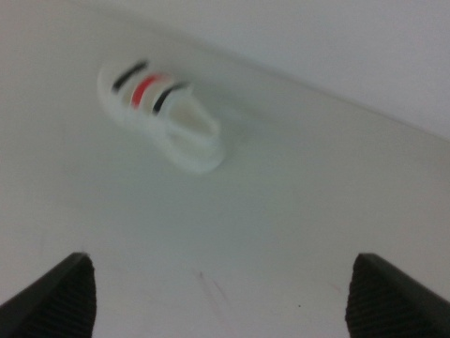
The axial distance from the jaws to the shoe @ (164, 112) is 0.229m.
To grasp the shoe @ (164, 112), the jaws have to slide left.
